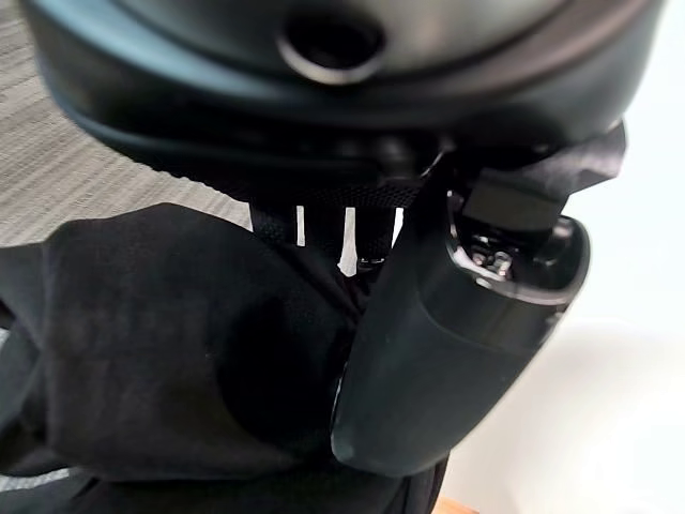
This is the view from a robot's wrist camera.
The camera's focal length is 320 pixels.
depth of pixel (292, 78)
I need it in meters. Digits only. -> 0.045
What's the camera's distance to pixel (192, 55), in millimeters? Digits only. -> 43
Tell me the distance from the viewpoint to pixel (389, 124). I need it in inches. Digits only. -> 2.0
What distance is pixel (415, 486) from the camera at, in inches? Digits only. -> 4.2
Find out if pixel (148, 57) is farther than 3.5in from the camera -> no
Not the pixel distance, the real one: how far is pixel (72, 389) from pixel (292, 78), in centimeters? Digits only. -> 9.9
